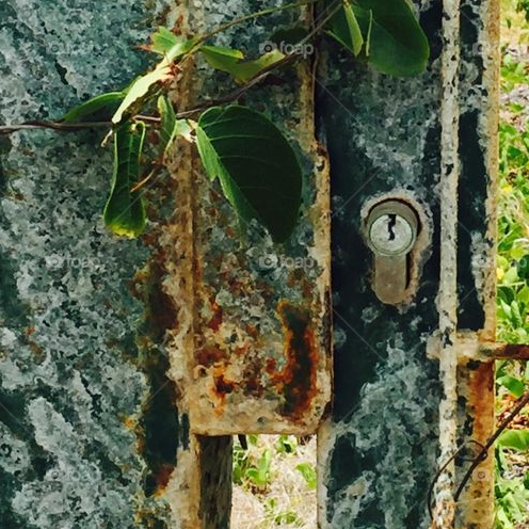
the green leaf @ [252, 166] width ... 25 millimeters
the green leaf @ [252, 166] distance from viewpoint ... 635 millimeters
width of the lock cylinder ... 15 millimeters
the lock cylinder maximum length ... 34 millimeters
the lock cylinder camera depth ... 660 millimeters
